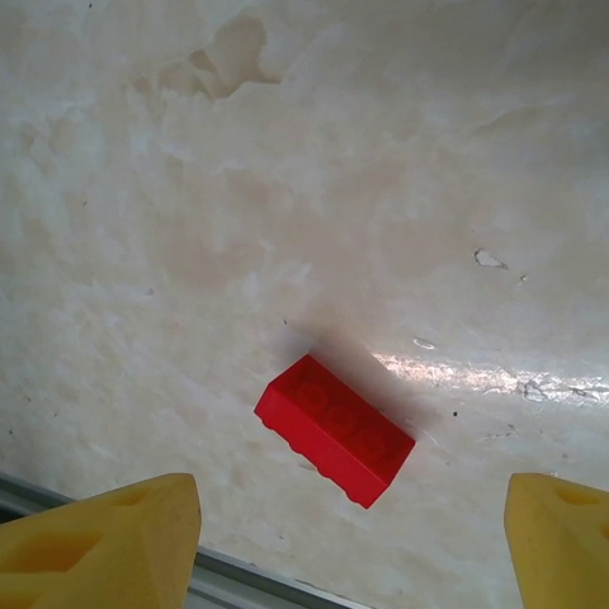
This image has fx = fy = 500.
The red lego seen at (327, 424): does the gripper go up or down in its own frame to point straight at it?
down
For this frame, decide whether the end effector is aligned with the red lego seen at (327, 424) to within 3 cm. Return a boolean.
false
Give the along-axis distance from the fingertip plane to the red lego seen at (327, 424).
0.095 m
